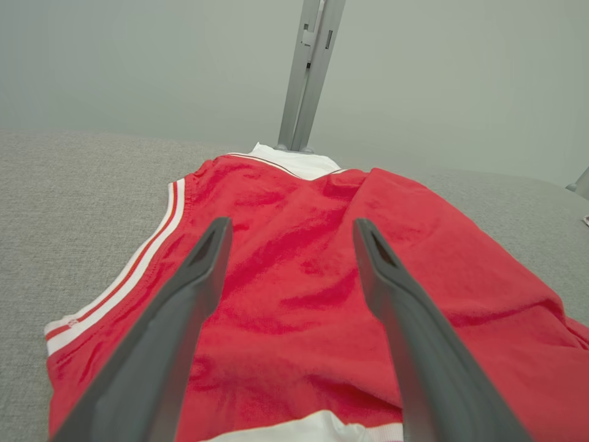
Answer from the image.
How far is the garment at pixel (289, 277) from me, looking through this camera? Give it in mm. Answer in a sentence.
The range from the camera to the garment at pixel (289, 277) is 222 mm.
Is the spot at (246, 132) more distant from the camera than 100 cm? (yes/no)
No
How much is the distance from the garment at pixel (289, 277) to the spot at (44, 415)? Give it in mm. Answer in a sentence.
The direct distance between the garment at pixel (289, 277) and the spot at (44, 415) works out to 155 mm.
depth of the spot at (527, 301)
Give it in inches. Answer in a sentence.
In this image, the depth of the spot at (527, 301) is roughly 8.9 in.
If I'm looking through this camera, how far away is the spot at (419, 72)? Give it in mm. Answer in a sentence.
From where the picture was taken, the spot at (419, 72) is about 677 mm away.
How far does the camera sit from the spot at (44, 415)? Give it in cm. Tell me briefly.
The spot at (44, 415) sits 13.7 cm from the camera.
